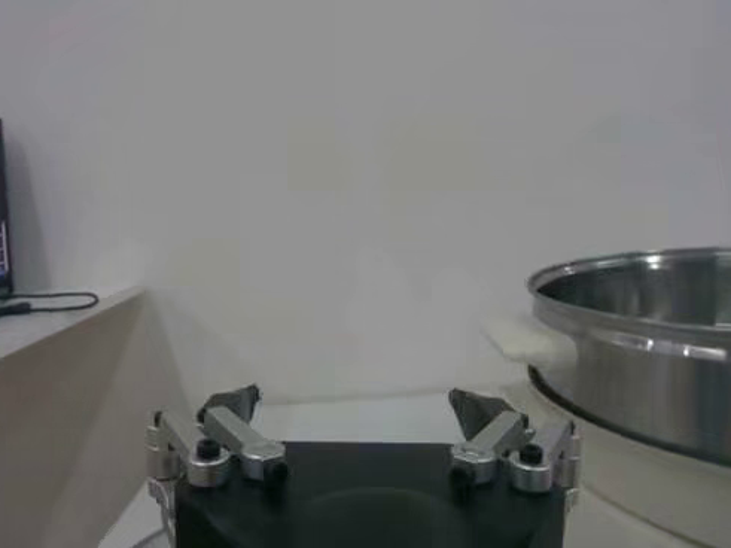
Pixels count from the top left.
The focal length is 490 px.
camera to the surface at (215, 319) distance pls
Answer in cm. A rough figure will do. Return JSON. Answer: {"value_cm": 74}
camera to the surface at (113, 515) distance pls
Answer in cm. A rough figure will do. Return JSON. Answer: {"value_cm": 81}
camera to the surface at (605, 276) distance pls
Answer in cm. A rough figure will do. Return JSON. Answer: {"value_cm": 49}
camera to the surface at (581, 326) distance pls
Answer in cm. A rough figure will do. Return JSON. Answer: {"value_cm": 32}
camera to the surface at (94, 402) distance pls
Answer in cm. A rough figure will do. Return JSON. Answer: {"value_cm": 77}
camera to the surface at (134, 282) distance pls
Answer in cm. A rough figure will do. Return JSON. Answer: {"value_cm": 73}
